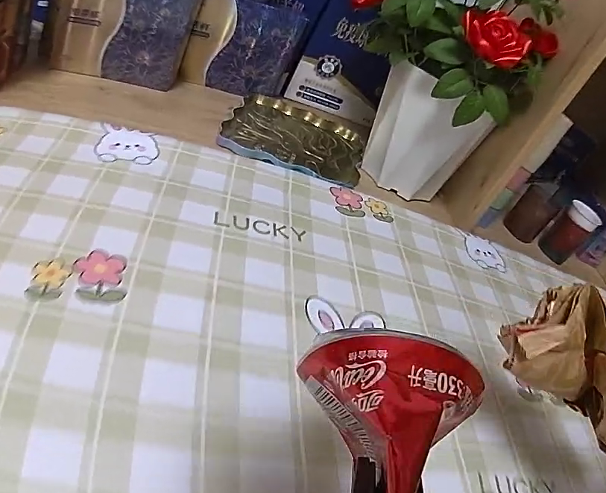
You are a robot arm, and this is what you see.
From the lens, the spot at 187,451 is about twenty-five centimetres away.
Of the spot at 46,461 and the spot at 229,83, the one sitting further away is the spot at 229,83.
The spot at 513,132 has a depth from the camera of sixty centimetres.
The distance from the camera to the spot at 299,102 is eighty-one centimetres.
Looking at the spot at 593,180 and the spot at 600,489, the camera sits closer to the spot at 600,489.
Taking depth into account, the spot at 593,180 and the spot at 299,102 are sixty-eight centimetres apart.
